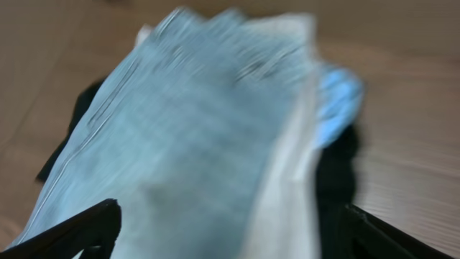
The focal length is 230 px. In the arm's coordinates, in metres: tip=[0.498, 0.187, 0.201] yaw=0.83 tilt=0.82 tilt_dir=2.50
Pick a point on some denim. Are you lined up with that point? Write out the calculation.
Denim: pixel (167, 150)
Spot straight below the gripper: (244, 216)
Error right in the image ≈ -0.085 m
Error up in the image ≈ 0.068 m
Image right, in the arm's axes = (cos(yaw), sin(yaw)) = (cos(0.83), sin(0.83)) = (0.675, 0.738)
Image up, in the arm's axes = (-sin(yaw), cos(yaw)) = (-0.738, 0.675)
Move = error right × image right + error up × image up = -0.085 × (0.675, 0.738) + 0.068 × (-0.738, 0.675) = (-0.108, -0.017) m
New position = tip + move = (0.498, 0.187) + (-0.108, -0.017) = (0.390, 0.170) m
Length of the move = √((-0.108)² + (-0.017)²) = 0.109 m
Lined up (within 0.02 m)? 0.109 ≥ 0.02, so no
